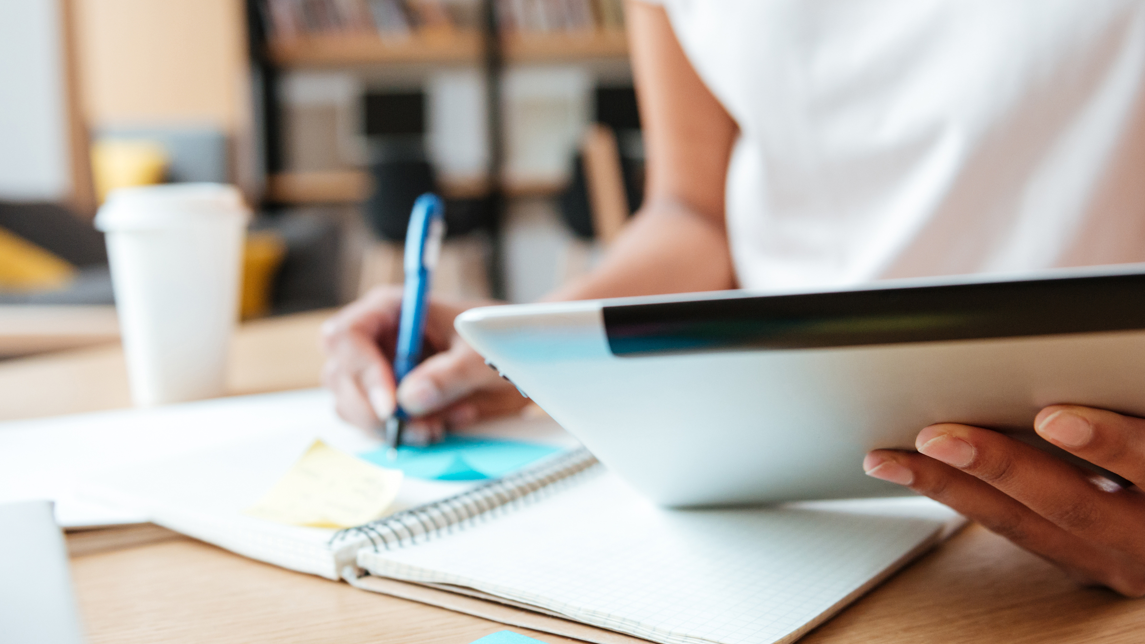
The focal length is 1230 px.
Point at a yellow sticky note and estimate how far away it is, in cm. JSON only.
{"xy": [329, 490], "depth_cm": 40.4}
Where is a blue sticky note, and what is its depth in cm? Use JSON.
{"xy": [462, 459], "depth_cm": 47.6}
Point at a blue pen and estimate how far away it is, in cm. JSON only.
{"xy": [413, 298], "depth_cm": 55.3}
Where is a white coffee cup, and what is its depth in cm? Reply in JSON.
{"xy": [174, 284], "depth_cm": 67.8}
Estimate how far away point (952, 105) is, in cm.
66.6
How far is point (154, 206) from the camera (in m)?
0.65
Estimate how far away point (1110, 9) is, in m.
0.60
